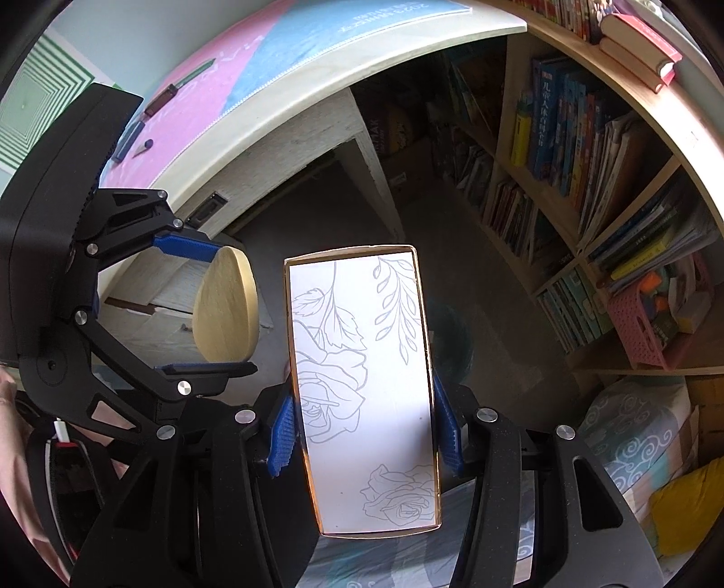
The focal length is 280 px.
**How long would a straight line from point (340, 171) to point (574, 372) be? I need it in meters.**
1.128 meters

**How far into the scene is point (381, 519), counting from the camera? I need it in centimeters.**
7.2 centimeters

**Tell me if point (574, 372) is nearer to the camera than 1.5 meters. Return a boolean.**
True

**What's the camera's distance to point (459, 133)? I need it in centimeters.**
64.7 centimeters

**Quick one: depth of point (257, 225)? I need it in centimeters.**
107.9 centimeters

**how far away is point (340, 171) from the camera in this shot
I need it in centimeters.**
102.9 centimeters

